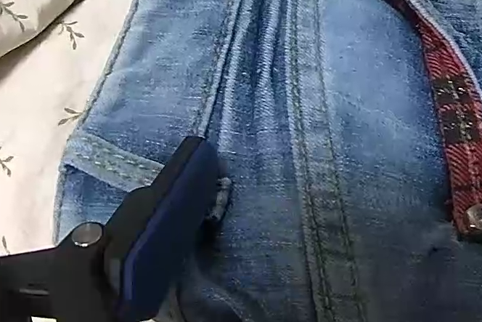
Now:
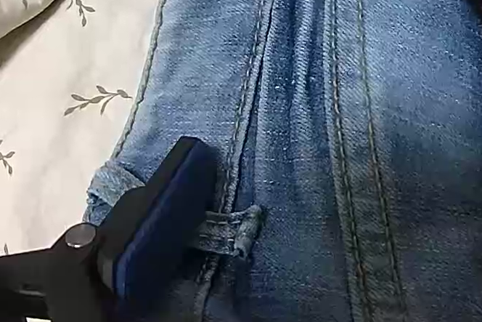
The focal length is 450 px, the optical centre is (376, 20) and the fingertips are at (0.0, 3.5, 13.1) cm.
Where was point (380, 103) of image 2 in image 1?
[332, 89]
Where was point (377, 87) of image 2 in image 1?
[329, 77]
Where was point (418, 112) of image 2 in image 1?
[363, 99]
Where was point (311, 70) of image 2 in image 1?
[275, 62]
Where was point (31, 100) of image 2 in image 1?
[27, 112]
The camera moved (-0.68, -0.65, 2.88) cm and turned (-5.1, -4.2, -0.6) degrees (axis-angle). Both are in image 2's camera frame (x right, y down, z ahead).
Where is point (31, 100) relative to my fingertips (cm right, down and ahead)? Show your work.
Match in image 1: (27, 112)
Lens distortion: too large to triangulate
Depth by eye ≈ 13.7 cm
Right of the camera ≈ -13.6 cm
Down from the camera ≈ 3.2 cm
From the fingertips = (right, down, depth) - fingertips = (-13.6, 3.2, 13.7) - (0.0, 3.5, 13.1) = (-13.6, -0.3, 0.6) cm
Would closing now pinch that exact spot? no
